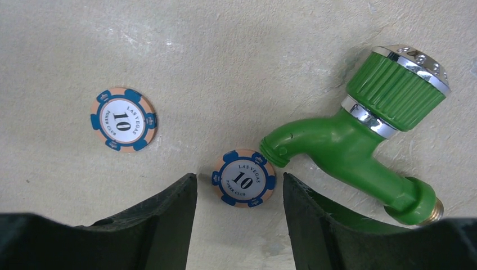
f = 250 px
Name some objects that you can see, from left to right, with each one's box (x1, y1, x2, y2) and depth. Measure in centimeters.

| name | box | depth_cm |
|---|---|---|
| blue poker chip | [91, 88, 157, 152] | 14.6 |
| blue poker chip | [212, 150, 276, 208] | 15.4 |
| green faucet | [260, 45, 451, 226] | 10.3 |

